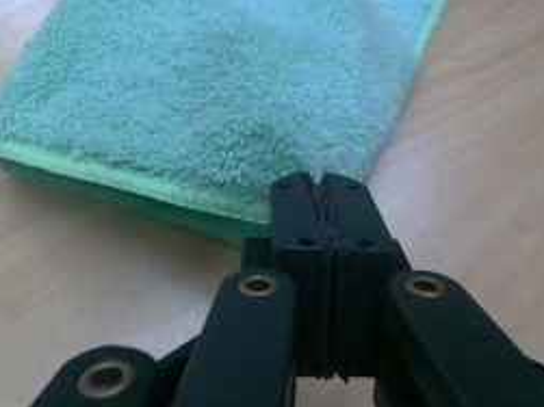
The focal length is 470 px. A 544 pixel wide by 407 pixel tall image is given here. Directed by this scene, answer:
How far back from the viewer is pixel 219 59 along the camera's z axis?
16.4 centimetres

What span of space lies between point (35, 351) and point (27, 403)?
0.014 meters

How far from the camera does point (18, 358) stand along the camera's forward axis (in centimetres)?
13.3

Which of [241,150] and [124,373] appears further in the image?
[241,150]

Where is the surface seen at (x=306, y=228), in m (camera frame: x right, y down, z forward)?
(0.007, 0.005, 0.091)

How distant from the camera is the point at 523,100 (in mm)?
191

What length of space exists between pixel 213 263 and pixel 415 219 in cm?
7.0

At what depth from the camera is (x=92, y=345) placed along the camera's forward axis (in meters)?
0.136

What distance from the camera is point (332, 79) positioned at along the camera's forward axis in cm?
17.0

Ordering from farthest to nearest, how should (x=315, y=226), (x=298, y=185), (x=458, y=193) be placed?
(x=458, y=193), (x=298, y=185), (x=315, y=226)

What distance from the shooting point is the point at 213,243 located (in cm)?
15.3

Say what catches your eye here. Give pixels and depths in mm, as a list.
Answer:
- cloth [226,68]: 162 mm

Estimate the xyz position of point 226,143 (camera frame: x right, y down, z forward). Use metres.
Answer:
(-0.013, -0.017, 0.138)

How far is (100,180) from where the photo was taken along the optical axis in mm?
135

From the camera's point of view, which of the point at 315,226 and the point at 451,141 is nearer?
the point at 315,226

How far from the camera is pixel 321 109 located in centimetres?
16.0

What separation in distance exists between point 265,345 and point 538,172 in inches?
6.00

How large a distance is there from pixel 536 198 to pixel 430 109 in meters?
0.052
